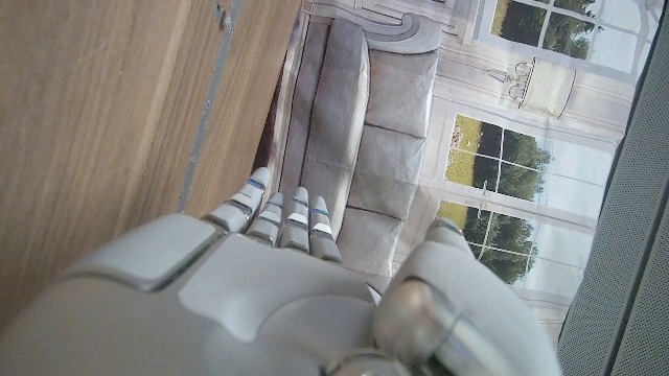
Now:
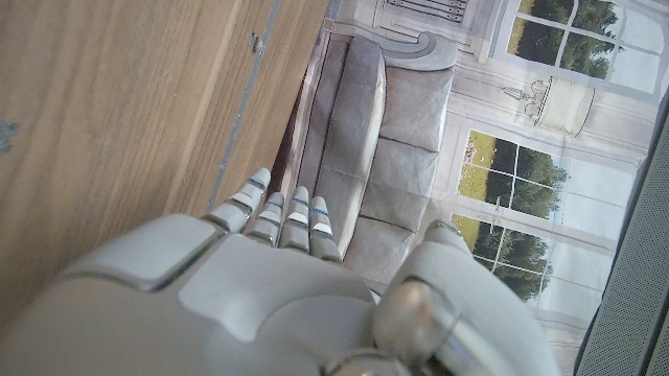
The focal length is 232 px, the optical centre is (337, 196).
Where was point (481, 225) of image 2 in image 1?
[469, 210]
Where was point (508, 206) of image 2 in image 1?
[495, 190]
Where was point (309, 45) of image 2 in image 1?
[287, 27]
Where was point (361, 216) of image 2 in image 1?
[348, 207]
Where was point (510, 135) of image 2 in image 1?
[495, 118]
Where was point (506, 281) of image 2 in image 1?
[495, 266]
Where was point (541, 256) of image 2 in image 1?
[527, 238]
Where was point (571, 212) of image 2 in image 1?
[554, 193]
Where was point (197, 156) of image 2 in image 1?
[158, 147]
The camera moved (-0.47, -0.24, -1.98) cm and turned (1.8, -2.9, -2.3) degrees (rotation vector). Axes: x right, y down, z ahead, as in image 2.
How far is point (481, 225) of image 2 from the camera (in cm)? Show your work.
In image 1: (469, 210)
Lens distortion: small
With the camera's turn undone = (469, 210) rotated by (-1.8, 2.9, 2.3) degrees = (485, 224)
Parallax in x = 485 - 481 = 4 px, too small to triangulate
Depth ~ 55.0 cm
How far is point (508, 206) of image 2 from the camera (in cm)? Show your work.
In image 1: (495, 190)
Lens distortion: small
With the camera's turn undone = (495, 190) rotated by (-1.8, 2.9, 2.3) degrees = (513, 204)
Parallax in x = 513 - 508 = 5 px, too small to triangulate
Depth ~ 55.2 cm
